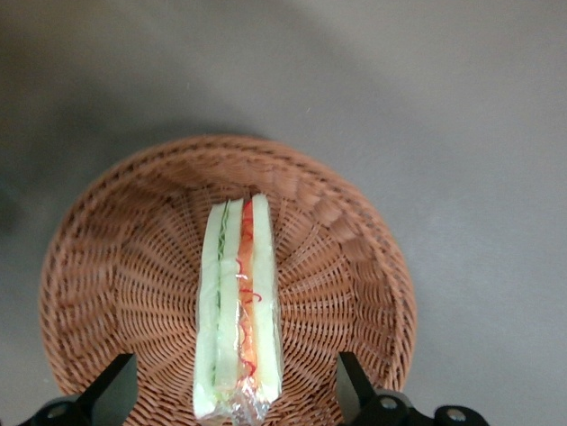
**camera to the point at x=158, y=194 distance pls
[inches] Round it. Digits only.**
11

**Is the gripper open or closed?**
The gripper is open, with its two fingers wide apart.

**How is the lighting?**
Dim and soft, darker at upper left

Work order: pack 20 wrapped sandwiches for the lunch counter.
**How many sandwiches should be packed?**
The work order calls for 20 wrapped sandwiches.

**Along the viewing direction, how far away is the basket at x=103, y=285? [inches] Round it. Digits only.**
11

**How far into the scene is the point at x=246, y=126, counting from the camera? [inches] Round it. Digits only.**
11

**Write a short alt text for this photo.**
A wrapped sandwich lies in a round woven basket on a grey surface, with two dark gripper fingers at the bottom edge.

